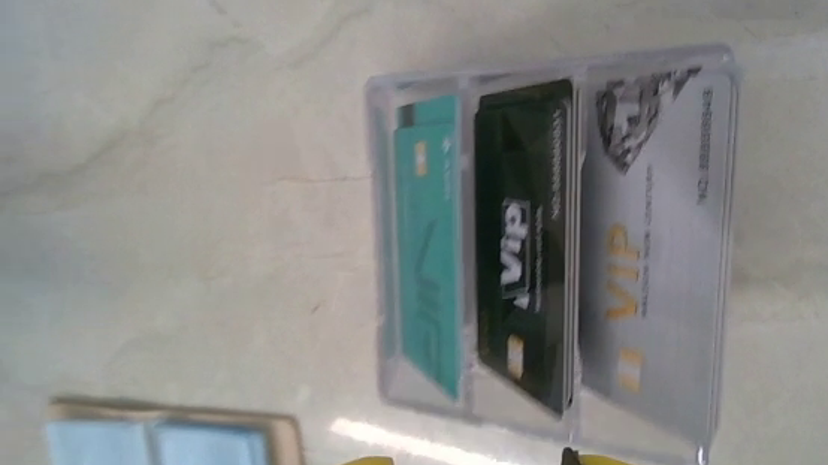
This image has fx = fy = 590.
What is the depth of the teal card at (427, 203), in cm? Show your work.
Real span ≈ 9.3 cm
Edge pixels: (427, 101), (429, 379)
Span in the image = √((429 - 427)² + (379 - 101)²) = 278 px
Depth = focal length × real span / span in the image = 590 × 9.3 / 278 = 19.7 cm
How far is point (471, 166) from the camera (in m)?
0.169
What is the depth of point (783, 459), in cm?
20.0
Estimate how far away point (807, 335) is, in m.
0.190
